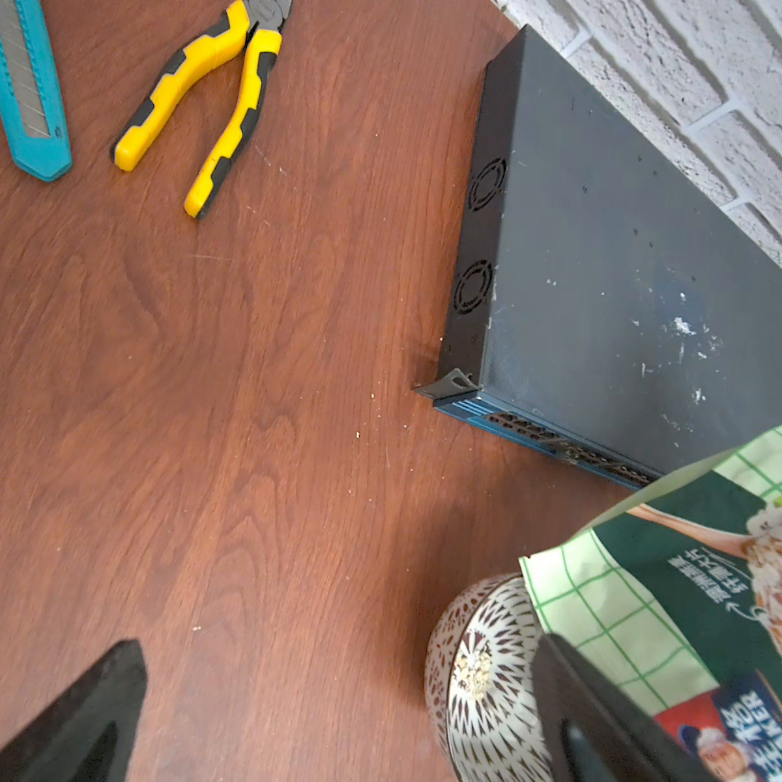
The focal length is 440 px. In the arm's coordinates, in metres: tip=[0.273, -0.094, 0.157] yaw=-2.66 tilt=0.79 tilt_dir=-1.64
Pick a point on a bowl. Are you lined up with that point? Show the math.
Bowl: at (476, 676)
Where the gripper would land if it went straight down: (208, 559)
Error right in the picture ≈ 0.124 m
Error up in the picture ≈ -0.056 m
Picture right, in the arm's axes = (cos(yaw), sin(yaw)) = (cos(-2.66), sin(-2.66)) = (-0.886, -0.463)
Picture up, in the arm's axes = (-sin(yaw), cos(yaw)) = (0.463, -0.886)
Move = error right * picture right + error up * picture up = 0.124 * (-0.886, -0.463) + (-0.056) * (0.463, -0.886) = (-0.136, -0.008) m
New position = tip + move = (0.273, -0.094) + (-0.136, -0.008) = (0.137, -0.102) m
Distance to move = sqrt((-0.136)^2 + (-0.008)^2) = 0.136 m
Lined up (within 0.02 m)? 0.136 >= 0.02, so no
